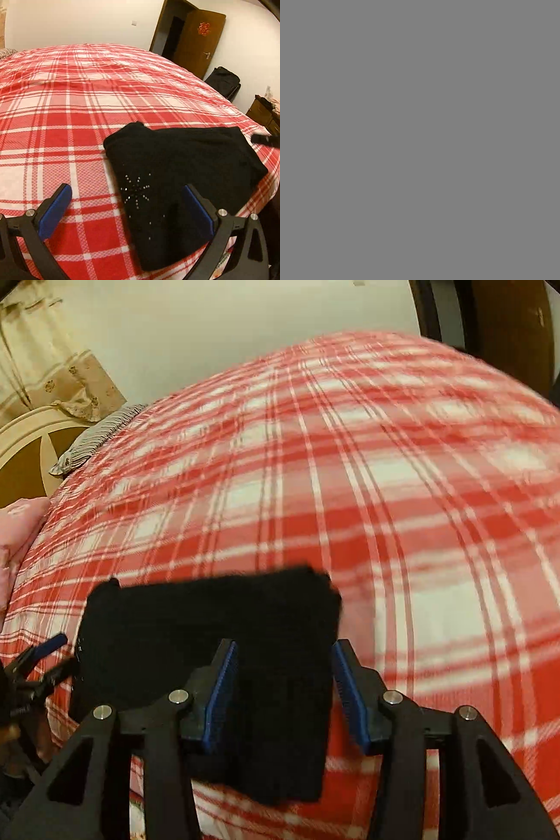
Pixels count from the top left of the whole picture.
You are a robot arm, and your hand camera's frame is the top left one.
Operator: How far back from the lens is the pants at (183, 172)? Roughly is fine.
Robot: Looking through the camera, the pants at (183, 172) is about 14 centimeters away.
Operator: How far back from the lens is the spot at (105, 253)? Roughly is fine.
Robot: Looking through the camera, the spot at (105, 253) is about 8 centimeters away.
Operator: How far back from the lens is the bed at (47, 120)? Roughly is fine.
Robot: Looking through the camera, the bed at (47, 120) is about 16 centimeters away.
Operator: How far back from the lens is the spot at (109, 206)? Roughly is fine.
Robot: Looking through the camera, the spot at (109, 206) is about 12 centimeters away.
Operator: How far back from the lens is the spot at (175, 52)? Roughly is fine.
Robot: Looking through the camera, the spot at (175, 52) is about 260 centimeters away.
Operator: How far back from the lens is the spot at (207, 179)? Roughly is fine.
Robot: Looking through the camera, the spot at (207, 179) is about 14 centimeters away.
